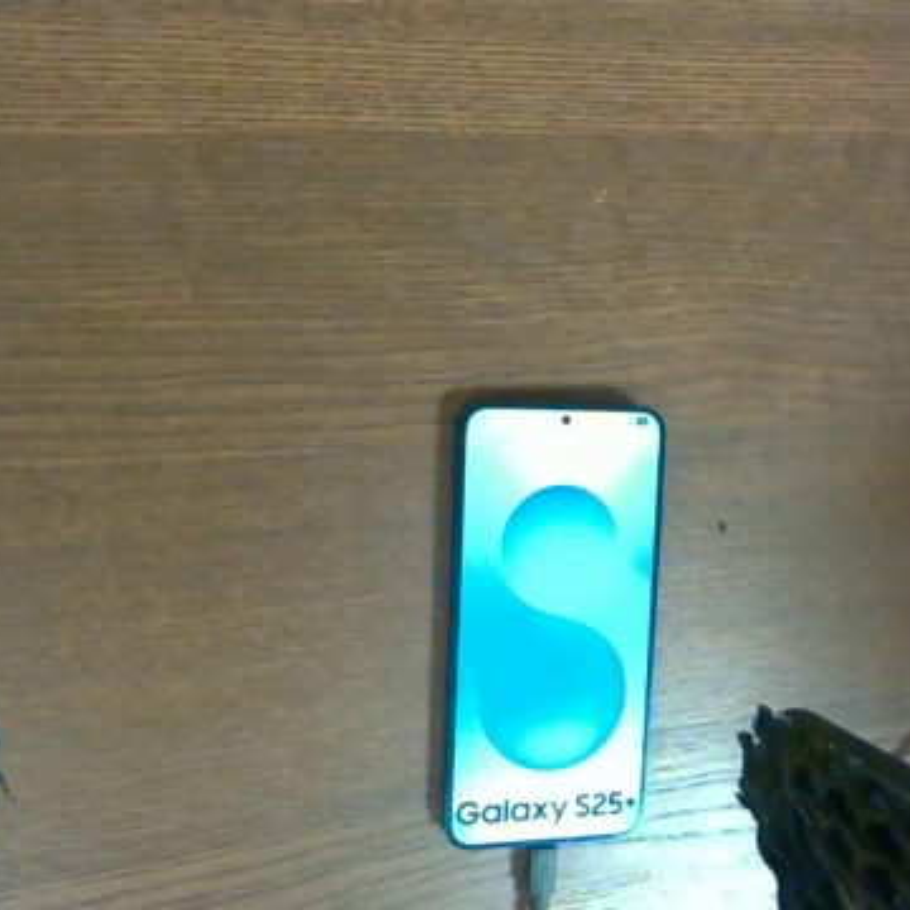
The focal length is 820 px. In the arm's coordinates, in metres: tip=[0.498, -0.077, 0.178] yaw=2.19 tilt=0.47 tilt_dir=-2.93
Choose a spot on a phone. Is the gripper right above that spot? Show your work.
Phone: at (562, 463)
Spot straight below the gripper: (274, 538)
Offset right in the picture ≈ 0.099 m
Offset up in the picture ≈ 0.027 m
Picture right, in the arm's axes = (cos(yaw), sin(yaw)) = (cos(2.19), sin(2.19)) = (-0.580, 0.814)
Picture up, in the arm's axes = (-sin(yaw), cos(yaw)) = (-0.814, -0.580)
Move = offset right * picture right + offset up * picture up = 0.099 * (-0.580, 0.814) + 0.027 * (-0.814, -0.580) = (-0.079, 0.065) m
New position = tip + move = (0.498, -0.077) + (-0.079, 0.065) = (0.419, -0.012) m
Distance to move = sqrt((-0.079)^2 + 0.065^2) = 0.102 m
Lined up (within 0.02 m)? 0.102 >= 0.02, so no
